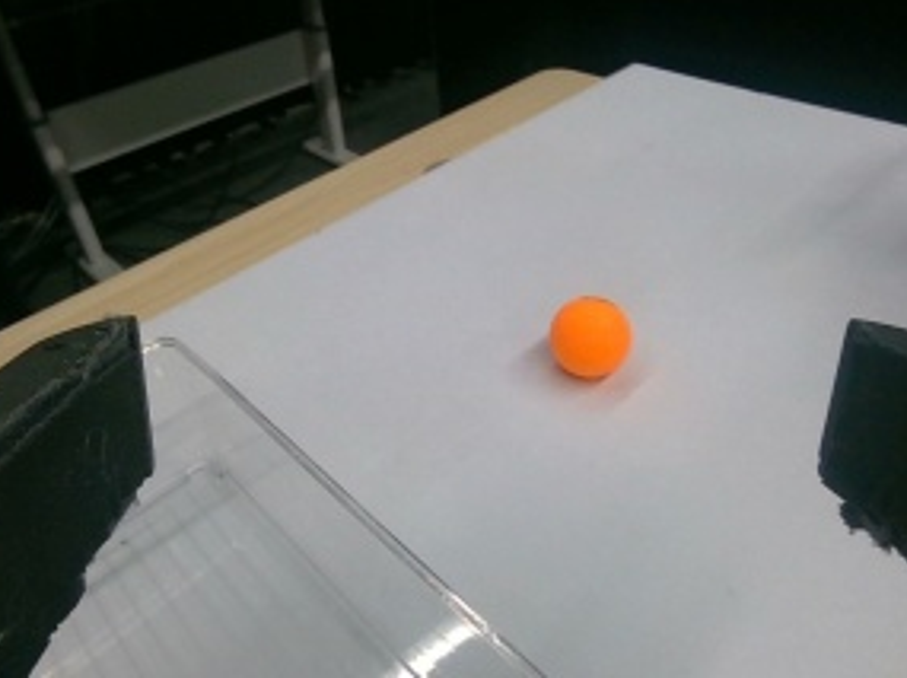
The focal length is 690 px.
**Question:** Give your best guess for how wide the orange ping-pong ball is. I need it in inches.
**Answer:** about 1.5 inches

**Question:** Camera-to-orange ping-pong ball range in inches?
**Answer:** about 13.2 inches

